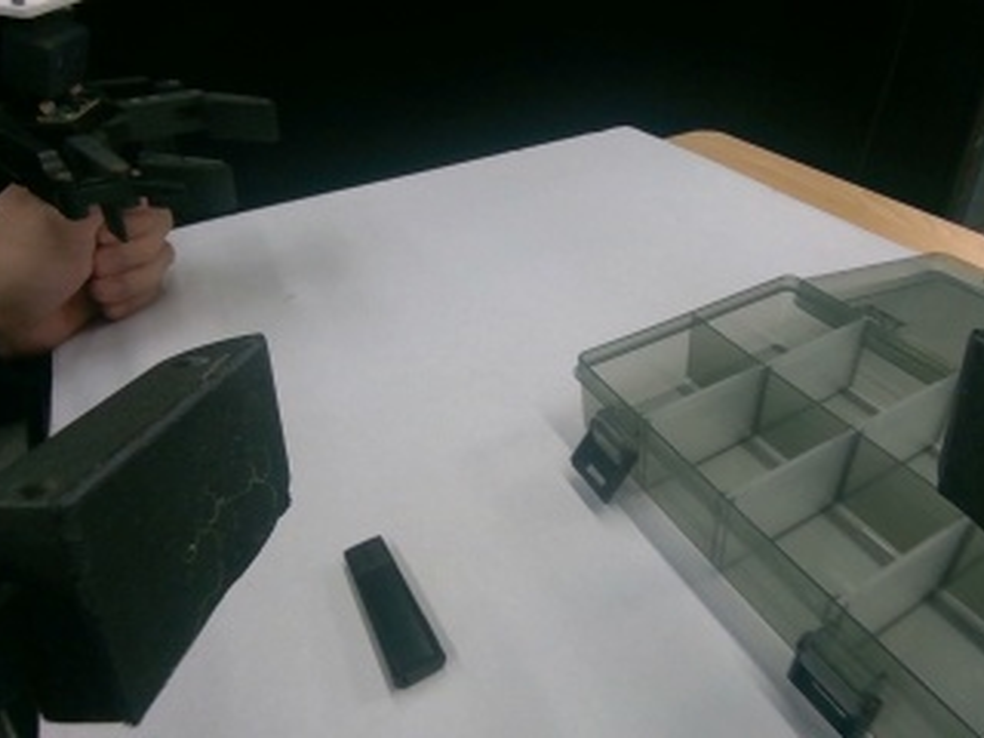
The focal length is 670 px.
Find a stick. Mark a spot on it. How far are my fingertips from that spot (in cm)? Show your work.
Where the fingertips would meet: pixel (617, 407), depth ≈ 11.2 cm
Stick: pixel (395, 610), depth ≈ 23.3 cm
Ahead = object depth - fingertip depth = 23.3 - 11.2 = 12.1 cm
Right of the fingertips ≈ -6.8 cm
Down from the fingertips ≈ 7.8 cm
Straight-line distance = √(ahead² + right² + down²) = √(12.1² + (-6.8)² + 7.8²) = 15.9 cm
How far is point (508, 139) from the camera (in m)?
0.919
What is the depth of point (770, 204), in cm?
50.6
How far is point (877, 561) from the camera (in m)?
0.251
